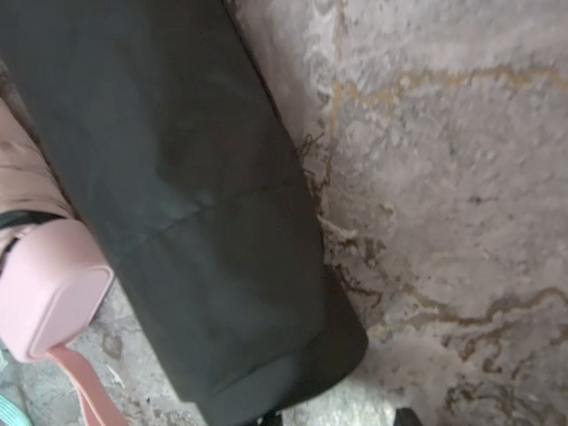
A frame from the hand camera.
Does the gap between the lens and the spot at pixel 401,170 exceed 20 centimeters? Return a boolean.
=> false
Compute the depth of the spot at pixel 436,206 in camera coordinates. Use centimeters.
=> Maybe 8.8 centimeters.
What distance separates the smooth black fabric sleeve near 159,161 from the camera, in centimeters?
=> Roughly 9.3 centimeters from the viewpoint.
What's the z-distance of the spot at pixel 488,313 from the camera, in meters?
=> The depth is 0.083 meters.
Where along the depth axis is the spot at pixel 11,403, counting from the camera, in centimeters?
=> It's 21.9 centimeters away.
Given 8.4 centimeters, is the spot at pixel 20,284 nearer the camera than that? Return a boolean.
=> false
